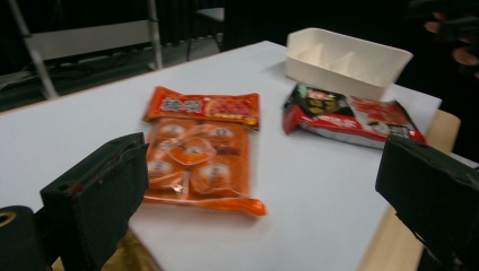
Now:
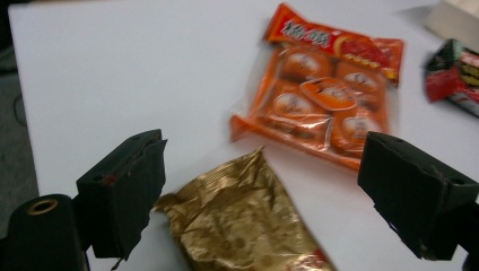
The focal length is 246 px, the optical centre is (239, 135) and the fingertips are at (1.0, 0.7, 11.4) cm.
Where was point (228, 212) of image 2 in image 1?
out of view
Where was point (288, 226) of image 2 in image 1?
out of view
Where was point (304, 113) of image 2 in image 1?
[164, 174]
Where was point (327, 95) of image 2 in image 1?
[187, 153]
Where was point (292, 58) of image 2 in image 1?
[163, 129]
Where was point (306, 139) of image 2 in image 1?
[169, 194]
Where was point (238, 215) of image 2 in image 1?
out of view
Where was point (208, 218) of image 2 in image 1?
out of view
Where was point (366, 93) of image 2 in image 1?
[225, 142]
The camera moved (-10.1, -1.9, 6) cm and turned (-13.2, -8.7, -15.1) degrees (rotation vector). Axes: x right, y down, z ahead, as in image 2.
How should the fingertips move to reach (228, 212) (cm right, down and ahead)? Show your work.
Same point in image 1: out of view, so can't triangulate
Depth by eye ≈ 16.1 cm
Right of the camera = (x - centre x) × depth / focal length = (228 - 239) × 16.1 / 246 = -0.7 cm
Down from the camera = (y - centre y) × depth / focal length = (212 - 135) × 16.1 / 246 = 5.0 cm
Offset = (right, down, depth) - fingertips = (-0.7, 5.0, 16.1) - (1.0, 0.7, 11.4) = (-1.7, 4.3, 4.7) cm
Would closing now pinch that exact spot? no
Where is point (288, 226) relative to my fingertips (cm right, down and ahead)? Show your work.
Same point in image 1: out of view, so can't triangulate
Depth by eye ≈ 15.8 cm
Right of the camera = (x - centre x) × depth / focal length = (288 - 239) × 15.8 / 246 = 3.1 cm
Down from the camera = (y - centre y) × depth / focal length = (226 - 135) × 15.8 / 246 = 5.8 cm
Offset = (right, down, depth) - fingertips = (3.1, 5.8, 15.8) - (1.0, 0.7, 11.4) = (2.1, 5.1, 4.4) cm
Would closing now pinch that exact spot? no
